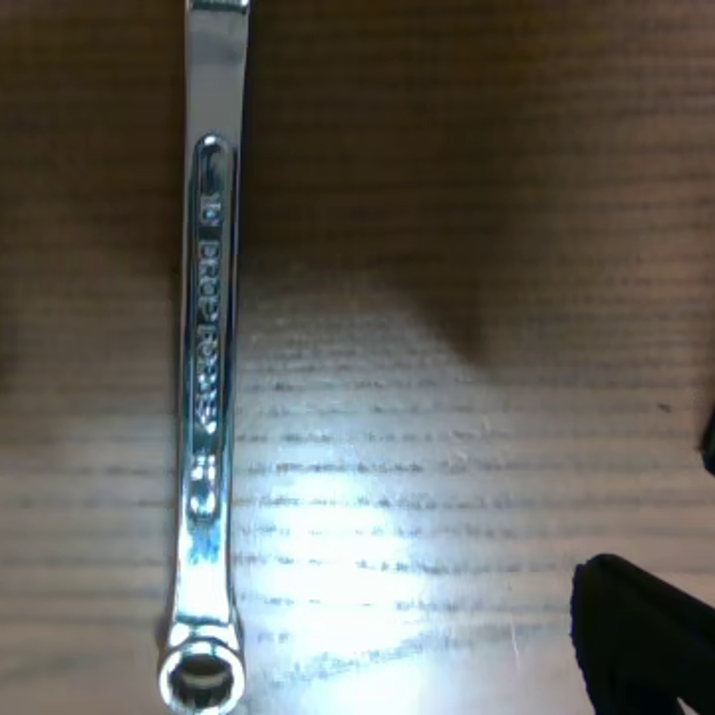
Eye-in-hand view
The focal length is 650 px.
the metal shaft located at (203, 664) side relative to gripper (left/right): left
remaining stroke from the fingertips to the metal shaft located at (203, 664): 2.3 cm
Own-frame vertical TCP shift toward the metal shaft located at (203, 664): down
